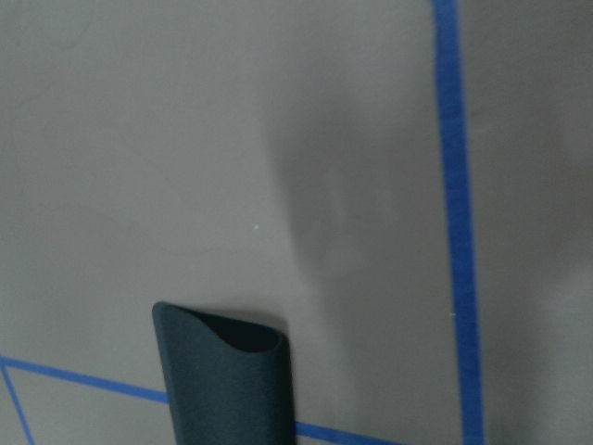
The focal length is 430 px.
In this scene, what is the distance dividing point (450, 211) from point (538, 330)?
63mm

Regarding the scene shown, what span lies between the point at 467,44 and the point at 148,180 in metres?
0.18

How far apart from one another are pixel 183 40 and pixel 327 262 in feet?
0.43

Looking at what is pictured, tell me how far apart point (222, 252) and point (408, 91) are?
0.428ft

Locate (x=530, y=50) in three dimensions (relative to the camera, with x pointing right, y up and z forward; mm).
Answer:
(83, 61, 152)

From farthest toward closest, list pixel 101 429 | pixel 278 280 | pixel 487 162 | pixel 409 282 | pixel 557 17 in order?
pixel 101 429 → pixel 278 280 → pixel 409 282 → pixel 487 162 → pixel 557 17

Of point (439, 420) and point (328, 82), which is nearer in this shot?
point (328, 82)

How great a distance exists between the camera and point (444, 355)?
20.3 cm

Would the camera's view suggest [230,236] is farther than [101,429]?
No

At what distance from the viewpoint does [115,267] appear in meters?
0.28

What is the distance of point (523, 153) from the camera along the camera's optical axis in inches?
6.41

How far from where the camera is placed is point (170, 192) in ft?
0.80

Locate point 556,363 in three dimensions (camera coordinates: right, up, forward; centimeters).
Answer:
(11.1, -6.1, 18.2)

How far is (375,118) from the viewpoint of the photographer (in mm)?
182

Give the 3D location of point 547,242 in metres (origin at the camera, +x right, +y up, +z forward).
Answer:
(0.099, -0.009, 0.169)

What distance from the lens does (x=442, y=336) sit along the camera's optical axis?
20.0cm

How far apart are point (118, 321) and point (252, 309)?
4.55 inches

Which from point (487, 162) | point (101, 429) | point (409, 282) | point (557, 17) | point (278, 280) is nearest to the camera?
point (557, 17)

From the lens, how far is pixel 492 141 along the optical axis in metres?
0.17

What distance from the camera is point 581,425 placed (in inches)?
7.29

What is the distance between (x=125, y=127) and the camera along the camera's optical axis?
24.2cm

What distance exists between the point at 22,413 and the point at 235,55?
40.0 centimetres

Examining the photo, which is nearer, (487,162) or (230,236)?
(487,162)
